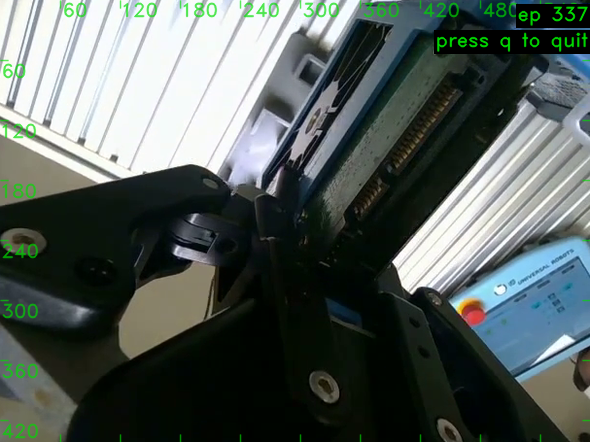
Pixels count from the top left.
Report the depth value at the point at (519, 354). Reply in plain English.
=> The camera's distance to the point at (519, 354) comes out to 58.2 centimeters.
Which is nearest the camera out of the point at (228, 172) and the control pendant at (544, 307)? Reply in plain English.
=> In the depth comparison of the point at (228, 172) and the control pendant at (544, 307), the closer one is the point at (228, 172).
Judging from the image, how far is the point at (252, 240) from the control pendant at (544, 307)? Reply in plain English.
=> From the point at (252, 240) to the control pendant at (544, 307) it is 57.7 centimeters.
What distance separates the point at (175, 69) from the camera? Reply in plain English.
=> The camera's distance to the point at (175, 69) comes out to 41.7 centimeters.
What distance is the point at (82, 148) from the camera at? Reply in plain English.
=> The camera is separated from the point at (82, 148) by 46.3 centimeters.
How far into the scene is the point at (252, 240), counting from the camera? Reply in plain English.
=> Seen from the camera, the point at (252, 240) lies at a depth of 10.9 centimeters.
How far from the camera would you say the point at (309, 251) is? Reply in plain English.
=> The point at (309, 251) sits 11.7 centimeters from the camera.
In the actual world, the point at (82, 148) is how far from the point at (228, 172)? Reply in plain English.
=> The segment joining the point at (82, 148) and the point at (228, 172) has a length of 17.9 centimeters.
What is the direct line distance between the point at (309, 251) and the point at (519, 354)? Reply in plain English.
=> The distance separating the point at (309, 251) and the point at (519, 354) is roughly 60.8 centimeters.
